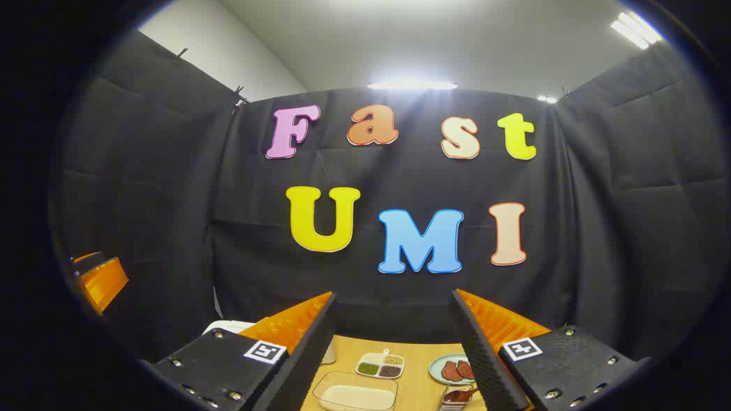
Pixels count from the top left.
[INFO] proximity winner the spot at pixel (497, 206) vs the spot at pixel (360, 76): the spot at pixel (497, 206)
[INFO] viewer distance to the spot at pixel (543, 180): 81.2 centimeters
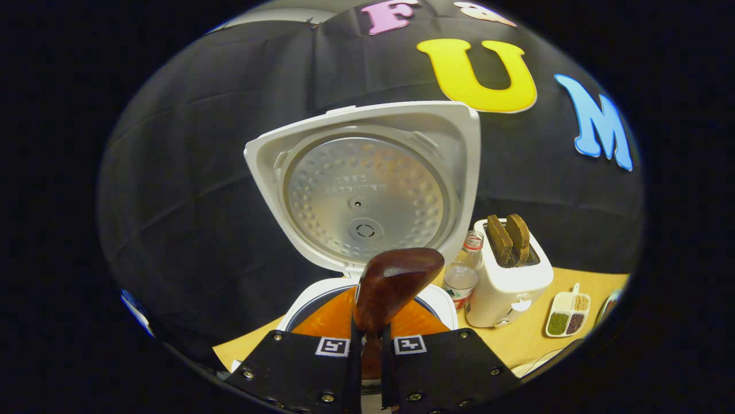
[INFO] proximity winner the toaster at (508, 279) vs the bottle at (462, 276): the toaster
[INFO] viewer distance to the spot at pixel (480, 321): 23.5 centimeters
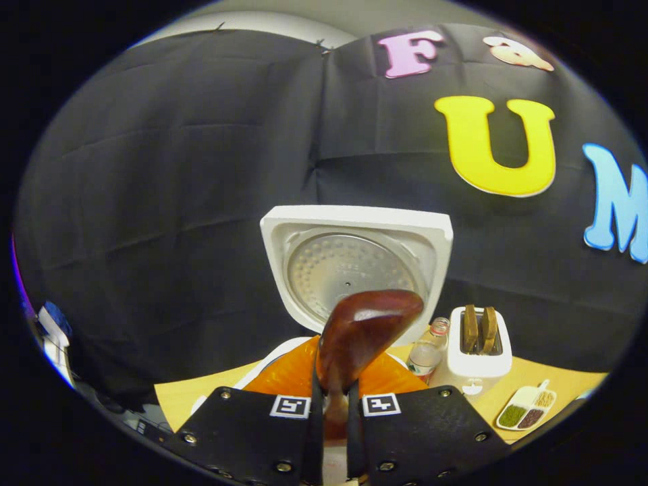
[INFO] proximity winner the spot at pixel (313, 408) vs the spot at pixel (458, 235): the spot at pixel (313, 408)
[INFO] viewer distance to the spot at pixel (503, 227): 39.1 centimeters
